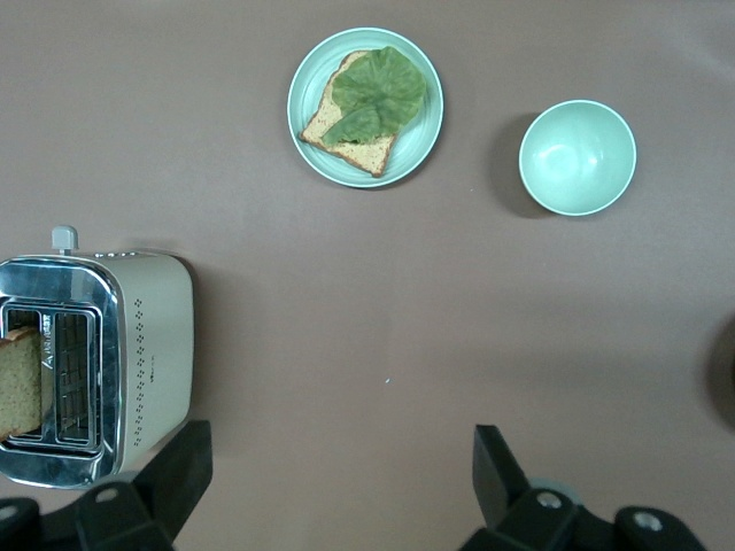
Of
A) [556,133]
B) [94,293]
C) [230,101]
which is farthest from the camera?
[230,101]

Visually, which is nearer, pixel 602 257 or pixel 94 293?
pixel 94 293

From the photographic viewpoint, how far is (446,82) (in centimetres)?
57.6

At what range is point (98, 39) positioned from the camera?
1.975 ft

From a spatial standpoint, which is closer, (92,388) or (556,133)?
(92,388)

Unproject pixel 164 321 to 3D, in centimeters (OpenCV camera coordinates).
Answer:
(-25.0, 5.0, 53.7)

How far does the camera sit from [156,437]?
0.547m

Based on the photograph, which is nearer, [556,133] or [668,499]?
[556,133]

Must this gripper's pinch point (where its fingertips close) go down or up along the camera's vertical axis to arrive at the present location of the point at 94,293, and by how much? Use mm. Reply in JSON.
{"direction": "up", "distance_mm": 49}

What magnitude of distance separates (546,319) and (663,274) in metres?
0.161

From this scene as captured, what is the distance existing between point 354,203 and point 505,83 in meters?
0.250

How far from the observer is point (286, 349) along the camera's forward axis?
0.623 metres

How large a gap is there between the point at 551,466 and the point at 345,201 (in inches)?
18.23

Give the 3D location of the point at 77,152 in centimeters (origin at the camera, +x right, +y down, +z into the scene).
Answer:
(-41.1, -18.0, 61.8)

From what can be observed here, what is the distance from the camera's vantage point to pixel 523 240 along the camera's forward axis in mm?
588

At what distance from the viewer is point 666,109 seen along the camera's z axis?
1.841ft

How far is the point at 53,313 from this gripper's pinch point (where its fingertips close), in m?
0.433

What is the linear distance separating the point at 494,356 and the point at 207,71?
1.795 ft

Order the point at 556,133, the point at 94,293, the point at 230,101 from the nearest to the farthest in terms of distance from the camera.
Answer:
the point at 94,293 → the point at 556,133 → the point at 230,101

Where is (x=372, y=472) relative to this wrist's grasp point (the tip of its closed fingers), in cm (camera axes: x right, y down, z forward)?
(1.3, 21.1, 46.7)

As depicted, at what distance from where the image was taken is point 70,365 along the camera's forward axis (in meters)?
0.483

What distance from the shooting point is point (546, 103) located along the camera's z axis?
571 mm

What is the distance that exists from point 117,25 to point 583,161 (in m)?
0.645

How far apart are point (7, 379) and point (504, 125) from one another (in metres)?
0.632

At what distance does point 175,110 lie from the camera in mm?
604

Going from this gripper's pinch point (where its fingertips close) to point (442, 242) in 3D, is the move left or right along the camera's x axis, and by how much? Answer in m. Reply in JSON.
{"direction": "right", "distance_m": 0.106}

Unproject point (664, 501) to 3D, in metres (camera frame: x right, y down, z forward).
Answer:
(0.403, 0.303, 0.606)
